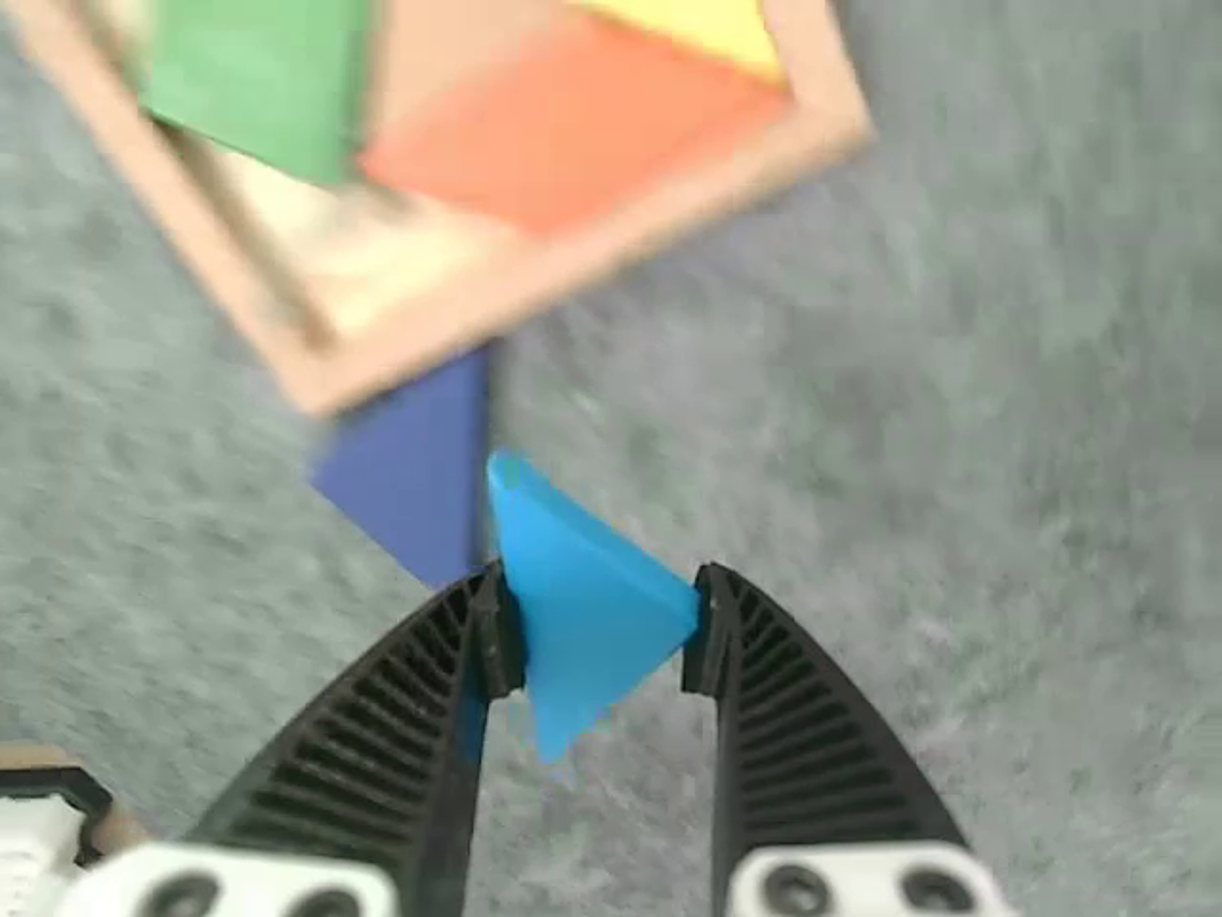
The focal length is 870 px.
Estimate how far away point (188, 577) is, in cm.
20.8
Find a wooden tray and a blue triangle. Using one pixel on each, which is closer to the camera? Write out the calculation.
Wooden tray: at (329, 363), depth ≈ 17.2 cm
Blue triangle: at (608, 612), depth ≈ 11.8 cm
Compare the depths: 11.8 < 17.2
Answer: blue triangle
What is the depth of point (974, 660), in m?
0.214
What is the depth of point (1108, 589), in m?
0.204
